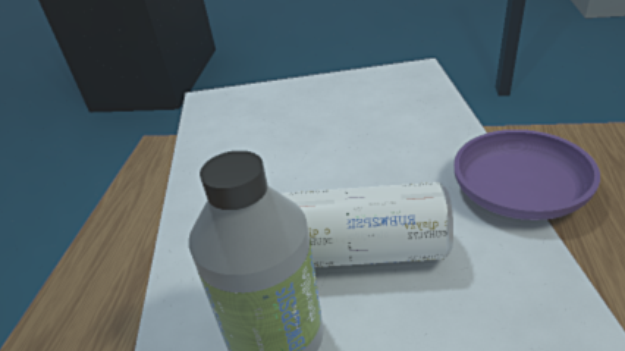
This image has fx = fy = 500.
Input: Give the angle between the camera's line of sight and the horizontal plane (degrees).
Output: 36 deg
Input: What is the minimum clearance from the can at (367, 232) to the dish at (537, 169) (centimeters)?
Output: 2.8cm
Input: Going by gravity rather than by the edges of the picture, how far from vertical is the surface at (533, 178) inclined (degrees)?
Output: 90 deg
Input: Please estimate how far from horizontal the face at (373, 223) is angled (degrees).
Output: 46 deg
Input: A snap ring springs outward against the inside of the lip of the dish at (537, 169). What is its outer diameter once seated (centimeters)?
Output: 9.9cm
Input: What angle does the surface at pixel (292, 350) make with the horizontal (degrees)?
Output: 90 deg
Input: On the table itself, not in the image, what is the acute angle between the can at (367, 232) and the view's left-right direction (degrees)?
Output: 1 deg
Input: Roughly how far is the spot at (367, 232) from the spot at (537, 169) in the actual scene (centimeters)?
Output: 17.9cm
